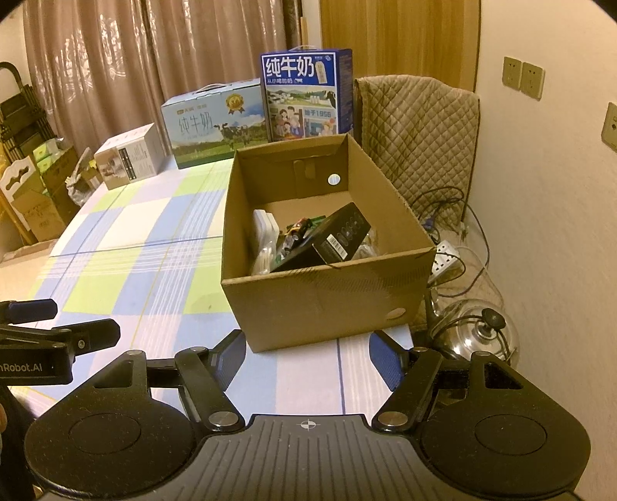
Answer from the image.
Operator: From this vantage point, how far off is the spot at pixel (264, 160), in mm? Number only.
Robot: 509
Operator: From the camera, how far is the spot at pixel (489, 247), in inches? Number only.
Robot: 32
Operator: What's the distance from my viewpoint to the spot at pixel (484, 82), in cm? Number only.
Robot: 64
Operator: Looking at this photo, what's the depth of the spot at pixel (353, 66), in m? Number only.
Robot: 0.67
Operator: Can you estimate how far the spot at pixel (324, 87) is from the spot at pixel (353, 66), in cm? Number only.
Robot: 18
